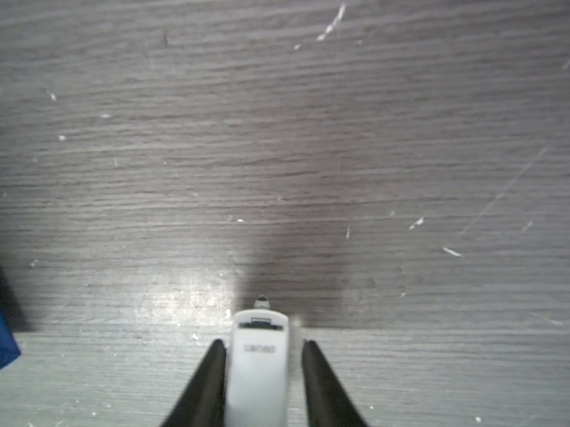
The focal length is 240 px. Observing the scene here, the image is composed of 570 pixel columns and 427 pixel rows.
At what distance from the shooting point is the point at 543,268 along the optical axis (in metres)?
0.09

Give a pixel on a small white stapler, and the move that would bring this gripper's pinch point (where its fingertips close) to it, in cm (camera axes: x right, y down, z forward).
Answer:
(259, 362), offset (-0.4, -0.7, -1.8)

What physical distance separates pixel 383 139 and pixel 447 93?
0.02m

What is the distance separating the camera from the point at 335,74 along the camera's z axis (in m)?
0.08

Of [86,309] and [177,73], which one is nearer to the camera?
[177,73]

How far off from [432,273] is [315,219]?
4.9 cm

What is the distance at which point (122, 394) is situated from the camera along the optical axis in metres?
0.12

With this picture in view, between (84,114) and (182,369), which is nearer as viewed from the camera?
(84,114)

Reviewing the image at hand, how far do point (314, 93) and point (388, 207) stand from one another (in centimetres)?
4.6

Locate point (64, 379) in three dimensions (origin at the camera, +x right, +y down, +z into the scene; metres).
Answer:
(-0.117, 0.083, 0.121)

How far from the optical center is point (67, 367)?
0.12m

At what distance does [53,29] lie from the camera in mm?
79

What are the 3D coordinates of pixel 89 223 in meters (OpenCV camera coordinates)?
(-0.081, 0.004, 0.096)

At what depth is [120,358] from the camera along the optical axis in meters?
0.12

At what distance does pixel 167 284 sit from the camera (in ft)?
0.33

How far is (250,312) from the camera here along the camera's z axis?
8.5 centimetres

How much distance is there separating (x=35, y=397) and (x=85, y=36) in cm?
17.5
